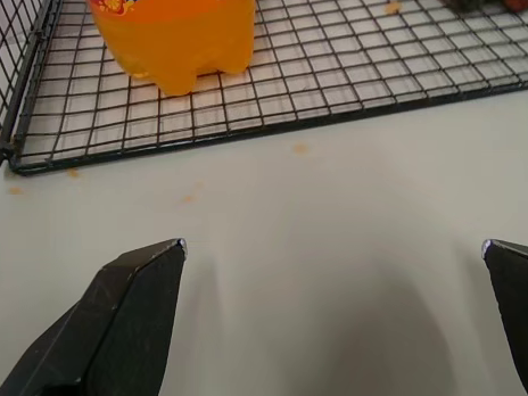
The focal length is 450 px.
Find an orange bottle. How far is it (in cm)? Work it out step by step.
Location: (173, 14)
Endpoints: (98, 26), (253, 26)
Apparent size = 253 − 98 = 155 px
Physical size ≈ 5.8 cm
Depth = focal length × physical size ÷ apparent size = 450 × 5.8 ÷ 155 = 16.8 cm
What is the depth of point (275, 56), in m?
0.20
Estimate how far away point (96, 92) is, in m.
0.19
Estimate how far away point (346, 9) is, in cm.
22.3
